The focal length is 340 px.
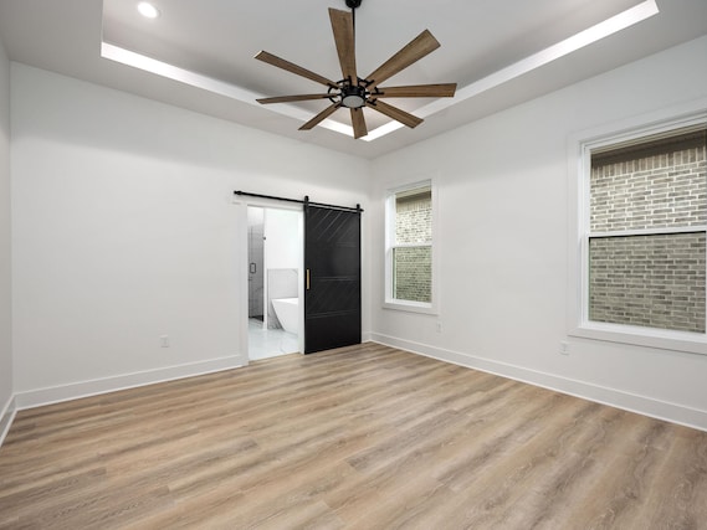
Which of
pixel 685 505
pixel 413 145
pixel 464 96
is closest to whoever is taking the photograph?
pixel 685 505

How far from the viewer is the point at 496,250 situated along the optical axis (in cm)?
388

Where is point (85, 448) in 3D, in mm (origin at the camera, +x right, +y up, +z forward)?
(-1837, -1259, 2320)

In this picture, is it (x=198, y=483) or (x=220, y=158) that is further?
(x=220, y=158)

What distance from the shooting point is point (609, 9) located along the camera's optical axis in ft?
8.30

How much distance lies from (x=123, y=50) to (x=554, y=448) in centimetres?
473

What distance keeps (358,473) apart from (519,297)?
102 inches

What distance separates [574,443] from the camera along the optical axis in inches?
92.8

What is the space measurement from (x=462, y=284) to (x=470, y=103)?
2.10m

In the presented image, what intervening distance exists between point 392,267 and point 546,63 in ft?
10.6

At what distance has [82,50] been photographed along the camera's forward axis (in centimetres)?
278

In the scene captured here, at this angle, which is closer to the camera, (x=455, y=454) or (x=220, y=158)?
(x=455, y=454)

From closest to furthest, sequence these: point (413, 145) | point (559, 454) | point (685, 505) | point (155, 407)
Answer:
point (685, 505) → point (559, 454) → point (155, 407) → point (413, 145)

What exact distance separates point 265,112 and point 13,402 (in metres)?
3.61

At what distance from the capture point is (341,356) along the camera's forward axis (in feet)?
15.1

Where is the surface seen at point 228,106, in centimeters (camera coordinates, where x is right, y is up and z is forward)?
(-139, 177, 375)

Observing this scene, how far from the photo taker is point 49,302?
3.06 meters

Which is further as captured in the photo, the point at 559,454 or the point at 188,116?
the point at 188,116

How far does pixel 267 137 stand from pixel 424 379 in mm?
3587

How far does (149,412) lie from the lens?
2.88 m

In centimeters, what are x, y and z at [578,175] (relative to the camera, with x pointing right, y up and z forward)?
(216, 86, 321)

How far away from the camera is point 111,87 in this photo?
3.37 metres

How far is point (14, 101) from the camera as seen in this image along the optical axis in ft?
9.63
